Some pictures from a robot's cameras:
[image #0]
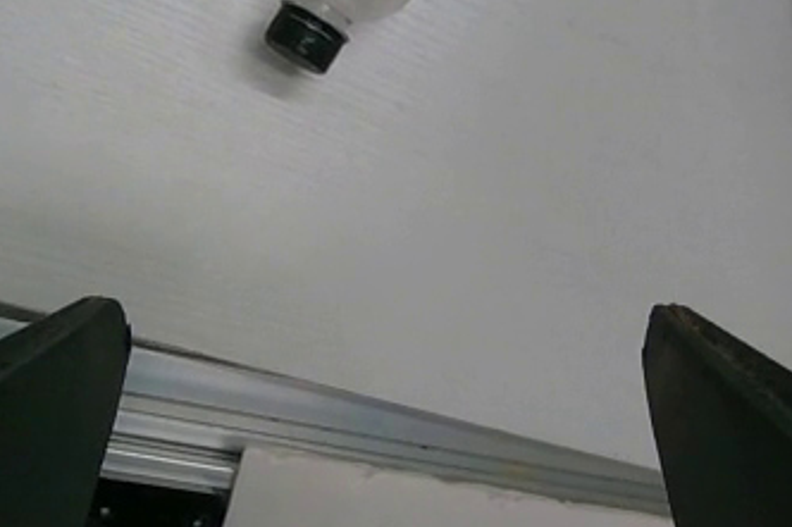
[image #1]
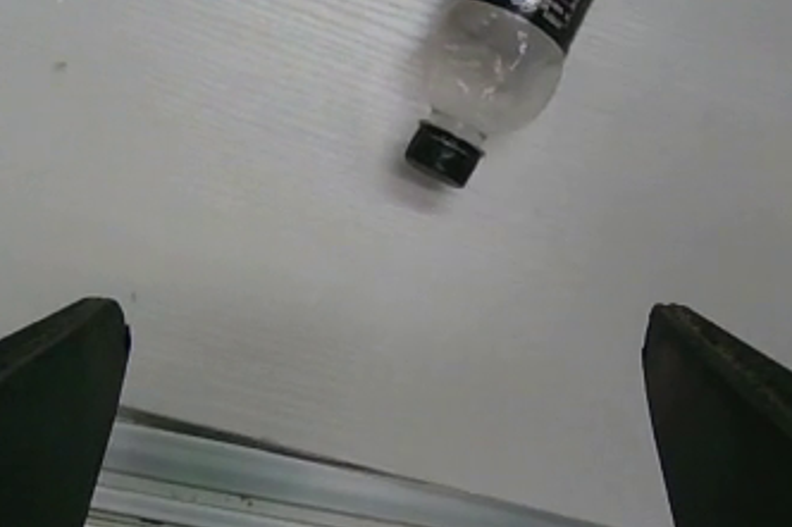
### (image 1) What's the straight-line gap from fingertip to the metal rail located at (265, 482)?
~29cm

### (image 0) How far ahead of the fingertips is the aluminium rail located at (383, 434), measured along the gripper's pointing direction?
~12cm

